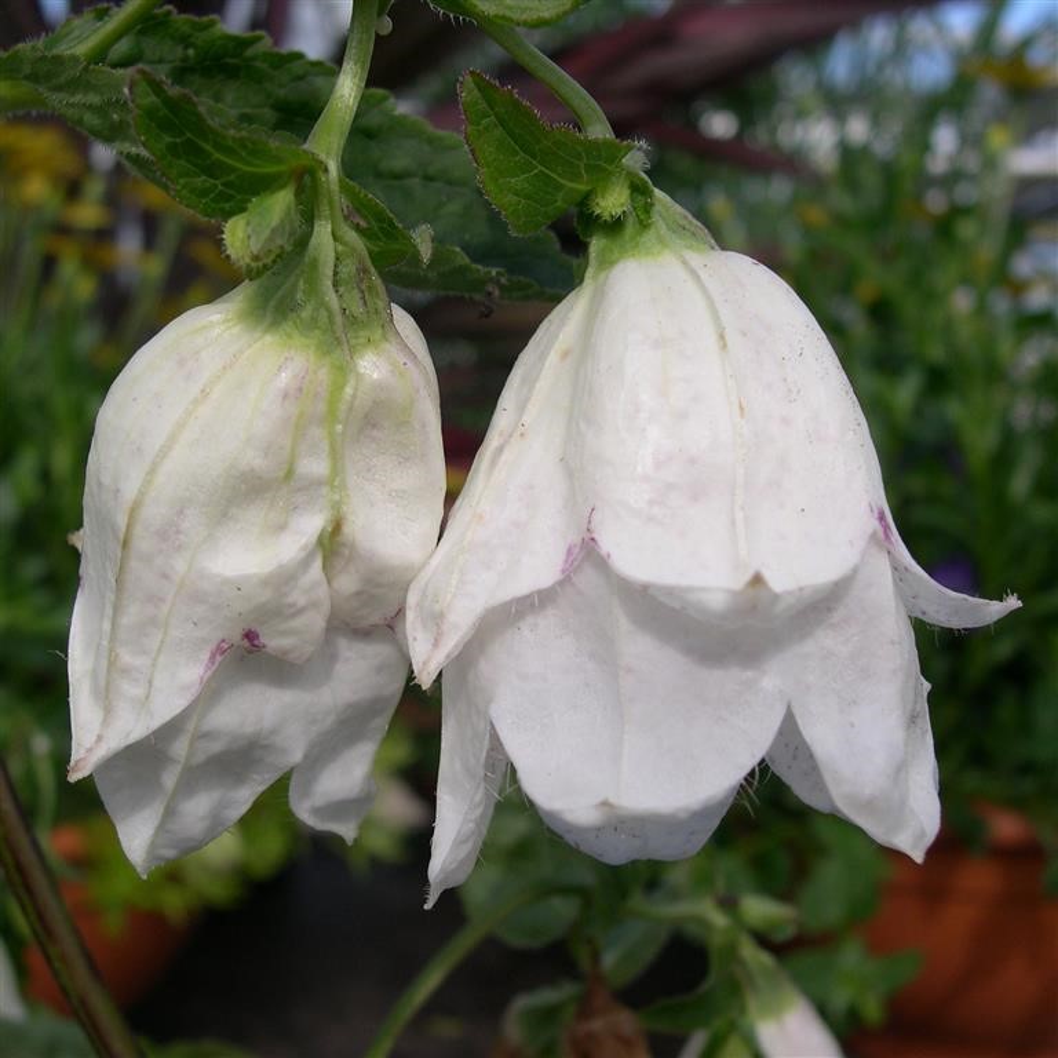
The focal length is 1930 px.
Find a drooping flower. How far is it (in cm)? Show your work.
Location: (678, 571)
Edge pixels: (678, 212), (678, 857)
Span in pixels = 857 - 212 = 645 px
True span ≈ 4.8 cm
Depth = focal length · true span / span in pixels = 1930 · 4.8 / 645 = 14.4 cm
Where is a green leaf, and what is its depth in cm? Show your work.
Location: (448, 207)
Edge pixels: (357, 119), (553, 298)
Span in pixels = √((553 - 357)² + (298 - 119)²) = 265 px
True span ≈ 2.5 cm
Depth = focal length · true span / span in pixels = 1930 · 2.5 / 265 = 18.2 cm
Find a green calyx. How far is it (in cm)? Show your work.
Location: (316, 277)
Edge pixels: (269, 196), (356, 353)
Span in pixels = √((356 - 269)² + (353 - 196)²) = 179 px
True span ≈ 1.4 cm
Depth = focal length · true span / span in pixels = 1930 · 1.4 / 179 = 15.1 cm
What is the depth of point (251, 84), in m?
0.176
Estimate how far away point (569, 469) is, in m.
0.146
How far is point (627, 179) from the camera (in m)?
0.155
